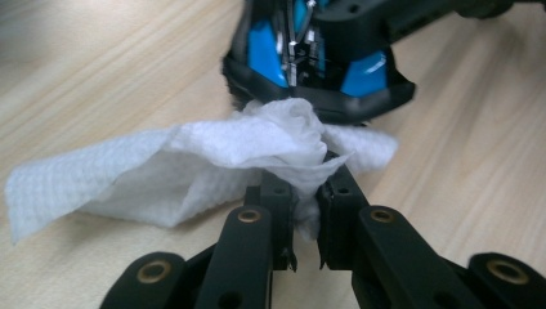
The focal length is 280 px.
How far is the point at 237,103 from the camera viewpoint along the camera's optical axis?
0.412 ft

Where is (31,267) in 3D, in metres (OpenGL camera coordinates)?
(-0.081, -0.037, -0.092)

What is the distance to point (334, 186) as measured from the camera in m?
0.07

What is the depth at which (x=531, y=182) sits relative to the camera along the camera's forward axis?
13.5 cm

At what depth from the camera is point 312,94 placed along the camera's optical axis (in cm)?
9.7

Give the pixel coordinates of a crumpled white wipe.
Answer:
(195, 160)

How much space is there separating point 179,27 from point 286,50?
0.205ft

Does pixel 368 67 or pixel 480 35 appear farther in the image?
pixel 480 35

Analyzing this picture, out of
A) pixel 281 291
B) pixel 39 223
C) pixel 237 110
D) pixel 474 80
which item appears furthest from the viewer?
pixel 474 80

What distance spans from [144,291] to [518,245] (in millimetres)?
151

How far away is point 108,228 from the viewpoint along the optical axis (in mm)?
100

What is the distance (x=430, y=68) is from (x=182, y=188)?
0.468ft

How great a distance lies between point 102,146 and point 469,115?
0.543ft

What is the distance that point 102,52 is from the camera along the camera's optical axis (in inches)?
4.89

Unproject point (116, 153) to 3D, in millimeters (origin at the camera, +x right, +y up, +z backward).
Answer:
(-45, 0, -80)

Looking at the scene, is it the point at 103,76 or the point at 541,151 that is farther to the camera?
the point at 541,151

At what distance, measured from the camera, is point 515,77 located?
0.16 meters

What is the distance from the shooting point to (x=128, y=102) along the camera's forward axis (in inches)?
4.64
